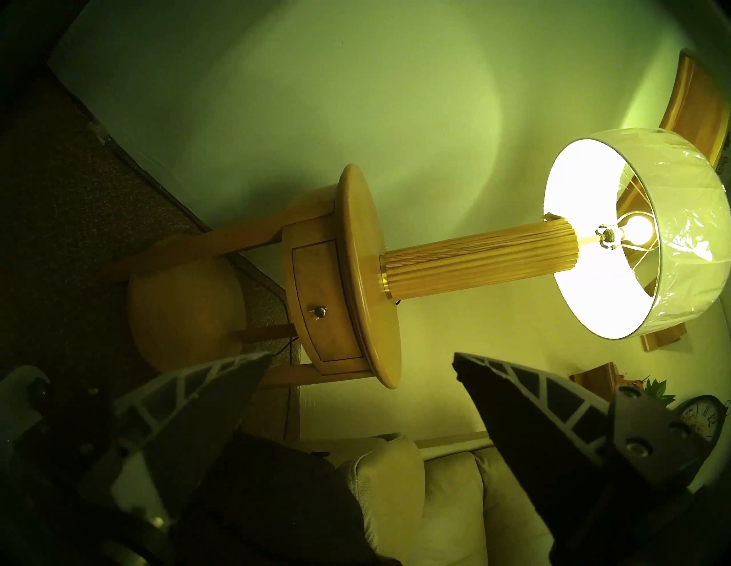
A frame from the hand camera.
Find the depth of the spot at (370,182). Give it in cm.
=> 85.7 cm
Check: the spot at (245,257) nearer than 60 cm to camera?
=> No
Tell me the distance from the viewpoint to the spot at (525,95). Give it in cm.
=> 61.4 cm
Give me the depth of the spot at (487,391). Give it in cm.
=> 8.6 cm
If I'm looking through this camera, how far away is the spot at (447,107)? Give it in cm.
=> 64.8 cm
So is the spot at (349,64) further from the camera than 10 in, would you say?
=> Yes
